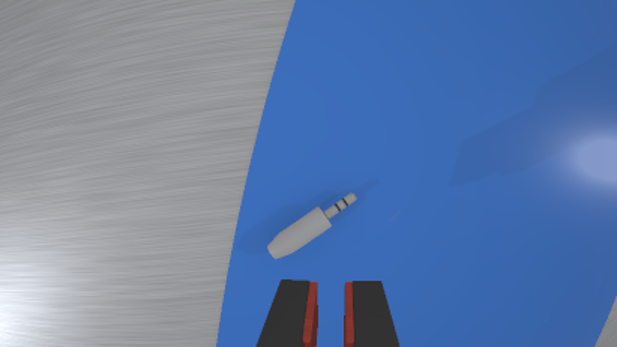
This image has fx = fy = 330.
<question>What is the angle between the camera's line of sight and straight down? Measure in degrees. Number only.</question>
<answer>9</answer>
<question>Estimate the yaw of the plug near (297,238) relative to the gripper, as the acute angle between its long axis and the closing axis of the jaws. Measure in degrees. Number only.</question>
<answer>33</answer>
